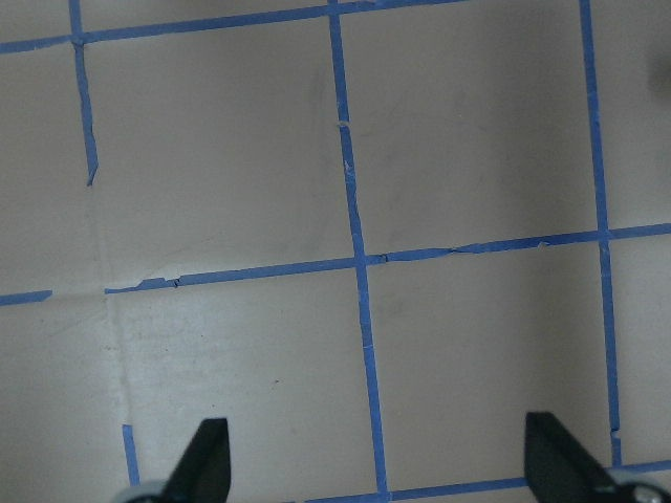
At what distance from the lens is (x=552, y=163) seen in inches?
18.48

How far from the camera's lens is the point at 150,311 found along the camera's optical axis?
1.560ft

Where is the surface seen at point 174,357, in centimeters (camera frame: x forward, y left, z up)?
(47.9, 16.5, -10.8)

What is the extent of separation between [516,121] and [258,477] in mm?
435

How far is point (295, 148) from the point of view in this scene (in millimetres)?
466

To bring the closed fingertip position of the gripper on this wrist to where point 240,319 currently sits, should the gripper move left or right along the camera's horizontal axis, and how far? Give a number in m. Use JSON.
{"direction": "left", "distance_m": 0.110}

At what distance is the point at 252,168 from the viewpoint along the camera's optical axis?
1.533 feet

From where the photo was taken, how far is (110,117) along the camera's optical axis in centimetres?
46.3

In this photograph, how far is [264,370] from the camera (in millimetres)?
481

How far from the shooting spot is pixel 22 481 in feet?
1.592

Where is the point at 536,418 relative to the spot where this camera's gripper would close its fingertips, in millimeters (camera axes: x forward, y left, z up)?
(-20, -45, 11)

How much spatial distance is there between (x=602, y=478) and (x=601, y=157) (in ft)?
1.412

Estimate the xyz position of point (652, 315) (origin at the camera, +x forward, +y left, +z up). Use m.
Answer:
(0.480, -0.309, -0.067)

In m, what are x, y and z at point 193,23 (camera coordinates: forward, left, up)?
(0.457, 0.140, 0.213)

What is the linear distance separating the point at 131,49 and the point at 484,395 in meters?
0.480

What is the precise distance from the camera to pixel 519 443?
48.8cm

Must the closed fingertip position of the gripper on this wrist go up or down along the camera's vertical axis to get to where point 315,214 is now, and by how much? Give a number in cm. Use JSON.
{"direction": "up", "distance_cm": 9.3}

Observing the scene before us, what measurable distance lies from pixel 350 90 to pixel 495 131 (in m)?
0.145

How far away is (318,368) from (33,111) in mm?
370

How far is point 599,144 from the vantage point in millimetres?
468

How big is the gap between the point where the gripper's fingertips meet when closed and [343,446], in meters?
0.356

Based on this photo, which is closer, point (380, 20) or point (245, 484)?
point (380, 20)

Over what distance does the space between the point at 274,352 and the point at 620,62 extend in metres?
0.438
